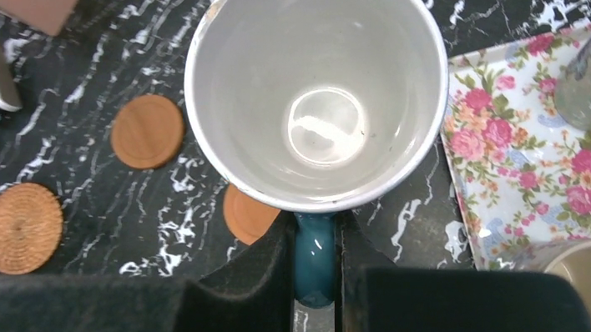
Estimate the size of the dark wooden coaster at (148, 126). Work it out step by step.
Physical span ≈ 8.9 cm
Opposite edges: (137, 168), (158, 95)
Apparent span = √((158 − 137)² + (168 − 95)²) = 76 px
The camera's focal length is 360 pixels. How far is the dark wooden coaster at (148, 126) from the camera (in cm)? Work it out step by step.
Depth = focal length × physical span ÷ apparent span = 360 × 8.9 ÷ 76 = 42.2 cm
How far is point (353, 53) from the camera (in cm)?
13.7
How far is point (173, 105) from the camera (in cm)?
41.9
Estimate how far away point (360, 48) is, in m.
0.134
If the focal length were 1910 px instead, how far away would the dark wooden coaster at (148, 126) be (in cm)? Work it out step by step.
Depth = focal length × physical span ÷ apparent span = 1910 × 8.9 ÷ 76 = 223.7 cm
